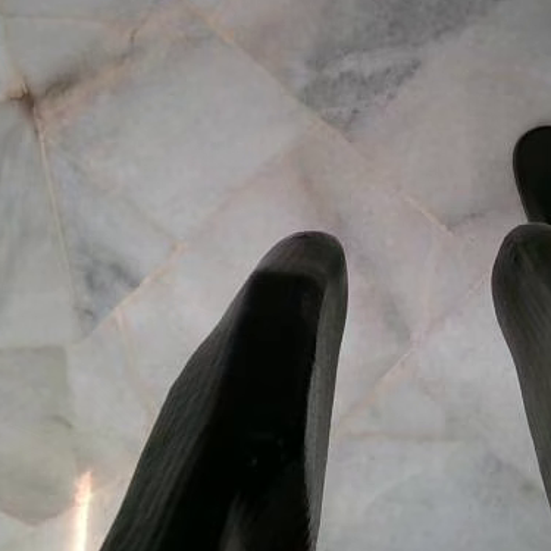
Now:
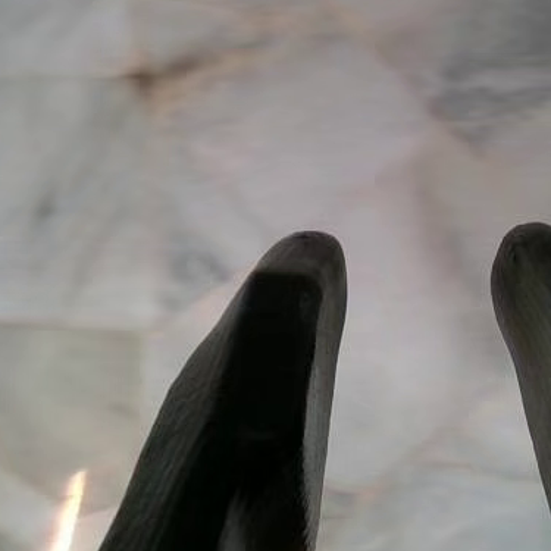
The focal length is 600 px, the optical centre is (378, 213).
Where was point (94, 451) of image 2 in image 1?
[39, 463]
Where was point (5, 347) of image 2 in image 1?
out of view
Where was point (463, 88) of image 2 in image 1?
[327, 76]
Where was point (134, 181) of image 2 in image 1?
[34, 201]
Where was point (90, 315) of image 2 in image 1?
[13, 335]
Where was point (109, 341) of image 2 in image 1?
[36, 358]
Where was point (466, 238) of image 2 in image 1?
[349, 220]
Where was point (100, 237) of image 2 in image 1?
[11, 259]
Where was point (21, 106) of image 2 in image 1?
out of view
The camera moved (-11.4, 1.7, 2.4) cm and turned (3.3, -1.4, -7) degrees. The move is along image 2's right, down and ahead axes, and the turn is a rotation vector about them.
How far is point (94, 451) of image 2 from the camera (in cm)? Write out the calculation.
In image 1: (39, 463)
Lens distortion: small
Corrected for the turn = (39, 463) rotated by (-3.3, 1.4, 7) degrees = (20, 457)
Disparity in x = 20 - 94 = -74 px
Pixels from centre = 20 - 378 = -358 px
Depth = (focal length * move right - pixels from centre * move ahead) / disparity = (600 * (-11.4) - (-358) * 2.4) / (-74) = (-6840 - (-859.2)) / (-74) = -5980.8 / (-74) = 80.8 cm
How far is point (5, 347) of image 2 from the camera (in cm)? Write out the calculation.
In image 1: out of view, so can't triangulate
Estimated depth: about 82.6 cm
